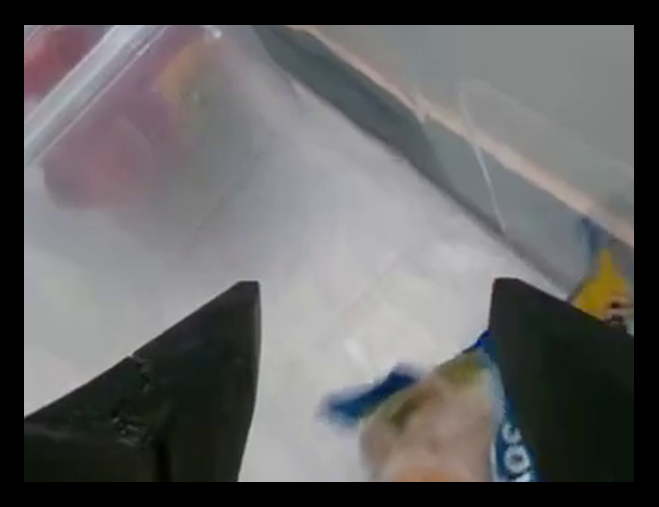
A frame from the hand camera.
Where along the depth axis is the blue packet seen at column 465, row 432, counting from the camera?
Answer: Depth: 19.4cm.
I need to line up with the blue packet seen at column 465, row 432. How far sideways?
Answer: Something like 3.8cm to the right.
